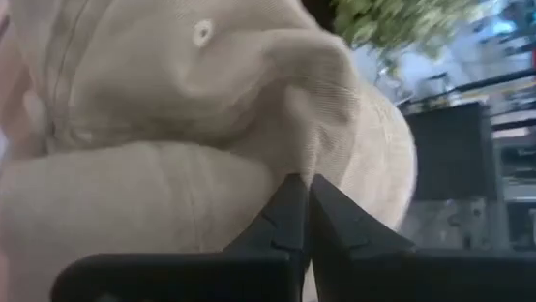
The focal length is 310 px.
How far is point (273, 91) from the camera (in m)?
0.104
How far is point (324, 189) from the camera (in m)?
0.091
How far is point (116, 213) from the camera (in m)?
0.087
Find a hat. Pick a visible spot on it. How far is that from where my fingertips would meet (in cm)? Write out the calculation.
Where the fingertips would meet: pixel (306, 187), depth ≈ 10.9 cm
Hat: pixel (206, 97), depth ≈ 9.4 cm
Ahead = object depth − fingertip depth = 9.4 − 10.9 = -1.5 cm
Right of the fingertips ≈ -3.1 cm
Down from the fingertips ≈ -3.0 cm
Distance = √(ahead² + right² + down²) = √((-1.5)² + (-3.1)² + (-3.0)²) = 4.6 cm
